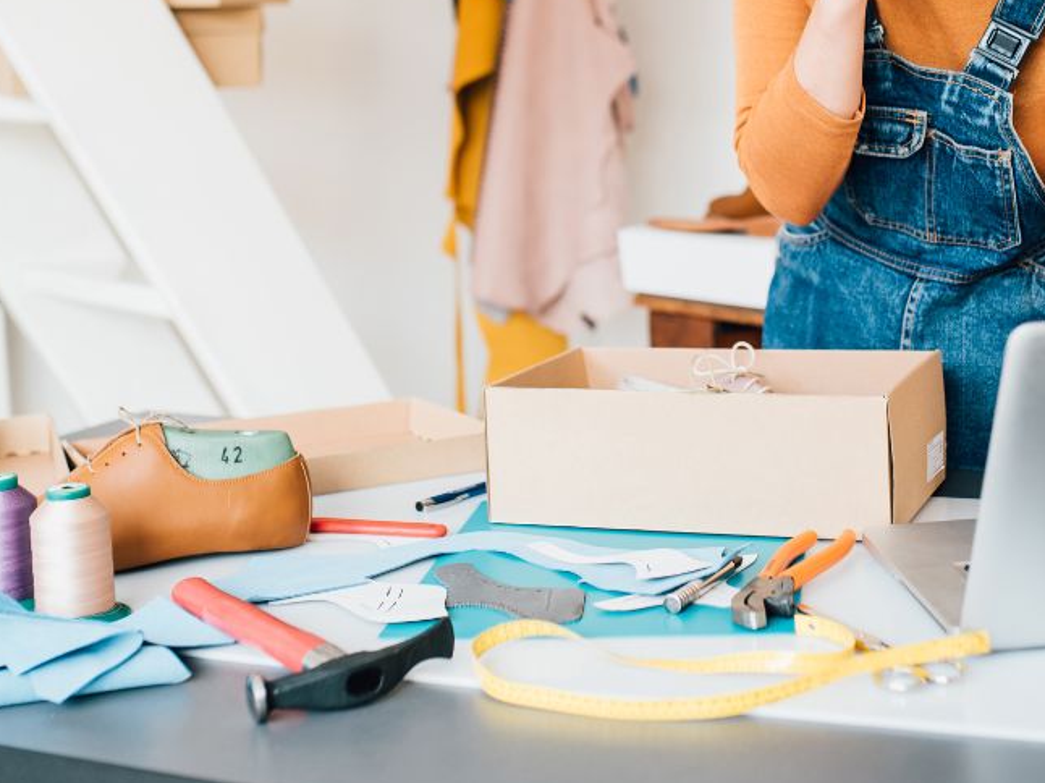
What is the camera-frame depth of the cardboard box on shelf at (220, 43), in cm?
218.2
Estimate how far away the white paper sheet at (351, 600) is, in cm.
102.8
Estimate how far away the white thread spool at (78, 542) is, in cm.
101.4
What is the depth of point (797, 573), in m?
1.009
